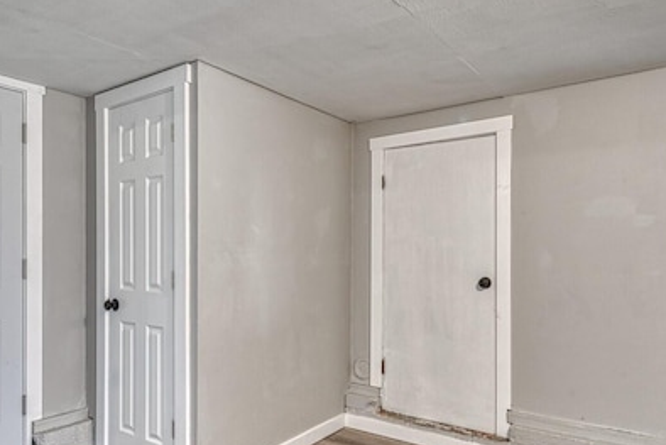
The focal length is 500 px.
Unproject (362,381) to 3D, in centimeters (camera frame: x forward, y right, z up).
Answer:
(366, 21, -119)

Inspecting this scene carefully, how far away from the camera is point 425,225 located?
3.48 metres

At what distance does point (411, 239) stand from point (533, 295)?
2.77ft

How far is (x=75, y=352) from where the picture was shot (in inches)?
113

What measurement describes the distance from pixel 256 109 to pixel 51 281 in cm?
160

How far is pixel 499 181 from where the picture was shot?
10.6ft

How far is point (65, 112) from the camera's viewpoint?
2923 mm

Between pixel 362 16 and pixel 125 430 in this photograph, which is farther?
pixel 125 430

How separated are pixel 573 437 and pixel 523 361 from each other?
0.47 metres

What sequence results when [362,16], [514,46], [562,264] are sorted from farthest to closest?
[562,264] > [514,46] > [362,16]

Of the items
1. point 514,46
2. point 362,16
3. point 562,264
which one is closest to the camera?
point 362,16

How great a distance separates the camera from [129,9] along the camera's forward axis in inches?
76.9

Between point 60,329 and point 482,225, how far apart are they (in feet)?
8.86

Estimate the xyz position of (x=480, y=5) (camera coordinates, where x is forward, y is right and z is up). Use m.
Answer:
(2.11, 0.57, 0.85)

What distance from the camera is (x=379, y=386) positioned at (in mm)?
3576

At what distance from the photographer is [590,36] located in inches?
95.7

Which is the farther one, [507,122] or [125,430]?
[507,122]

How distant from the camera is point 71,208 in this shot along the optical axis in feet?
9.60

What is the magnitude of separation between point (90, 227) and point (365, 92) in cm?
190

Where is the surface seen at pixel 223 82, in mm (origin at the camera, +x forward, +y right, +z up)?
(2682, -597, 750)

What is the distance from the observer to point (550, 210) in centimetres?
308

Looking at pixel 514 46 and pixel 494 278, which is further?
pixel 494 278

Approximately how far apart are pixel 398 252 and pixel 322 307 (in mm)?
665
